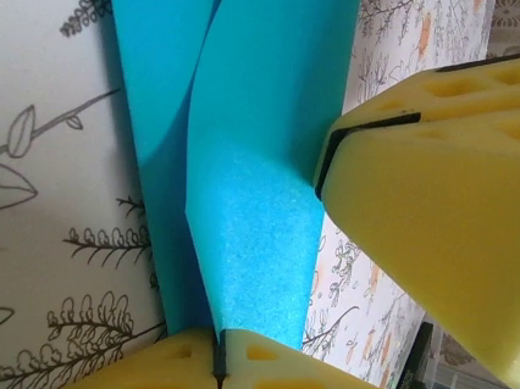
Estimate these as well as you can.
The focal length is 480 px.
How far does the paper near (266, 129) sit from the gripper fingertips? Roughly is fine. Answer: about 4 centimeters
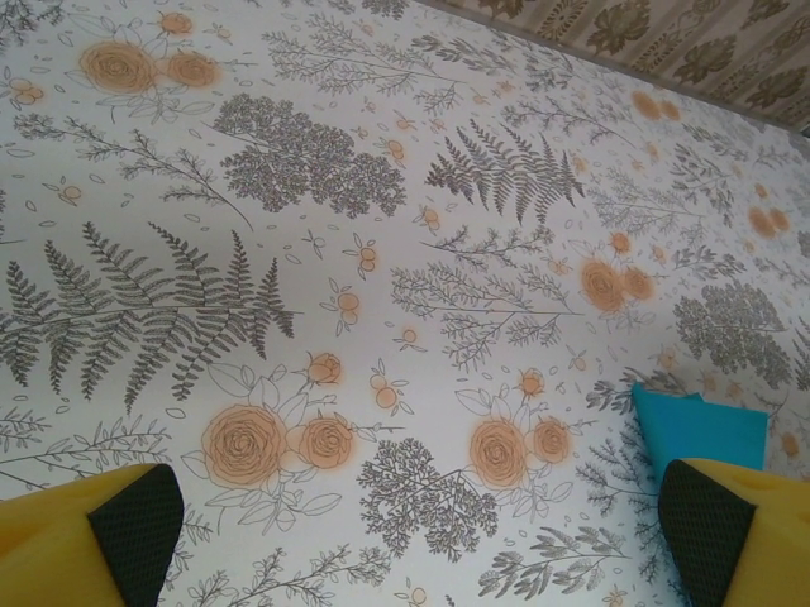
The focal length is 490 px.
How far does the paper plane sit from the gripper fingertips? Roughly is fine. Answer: about 33 centimeters
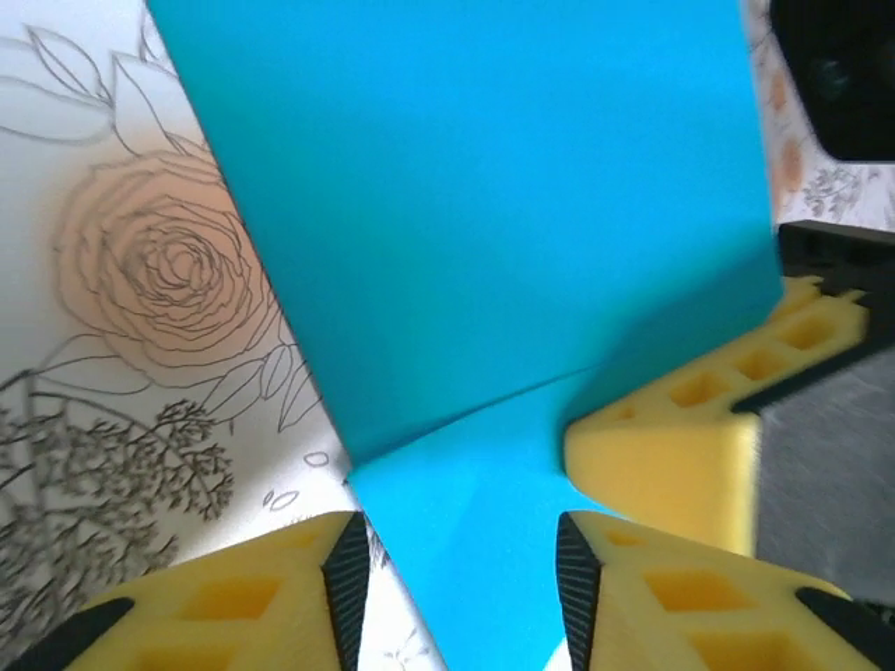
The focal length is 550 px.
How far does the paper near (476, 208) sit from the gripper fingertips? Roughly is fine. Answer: about 7 centimeters
